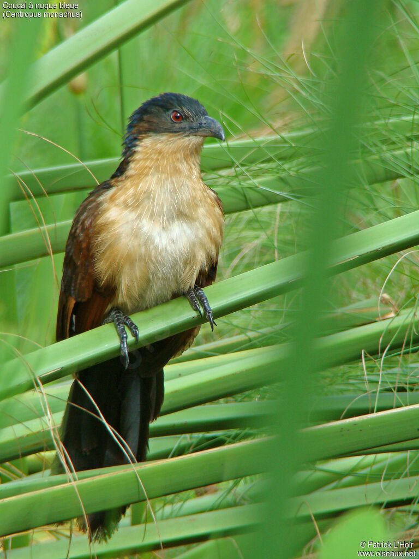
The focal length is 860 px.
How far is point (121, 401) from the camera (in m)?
0.706
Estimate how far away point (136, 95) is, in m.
0.739
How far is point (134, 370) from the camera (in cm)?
71.9
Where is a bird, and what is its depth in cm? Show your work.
Position in the image: (132, 277)
Opposite edges: (82, 529), (176, 96)
Span in pixels = √((176 − 82)² + (529 − 96)²) = 443 px
Real span ≈ 35.0 cm
Distance = focal length × real span ÷ span in pixels = 860 × 35.0 ÷ 443 = 67.9 cm
